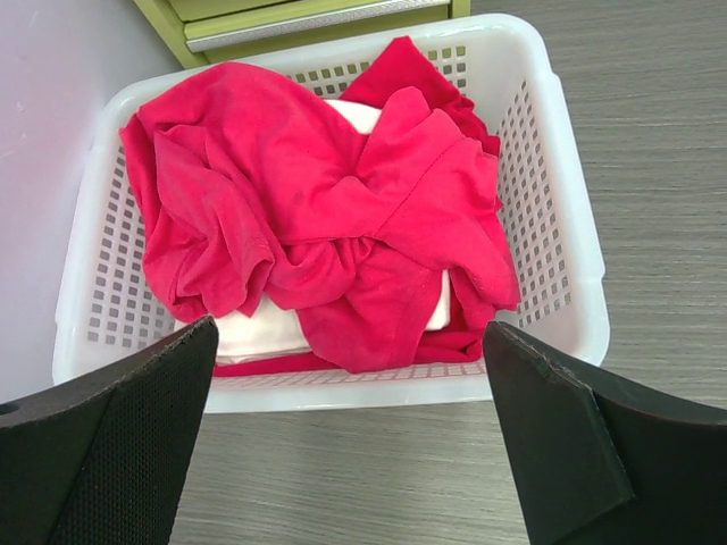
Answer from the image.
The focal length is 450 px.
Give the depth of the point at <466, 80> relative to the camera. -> 34.9 cm.
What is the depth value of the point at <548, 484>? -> 10.3 cm.
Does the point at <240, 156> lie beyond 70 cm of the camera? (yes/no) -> No.
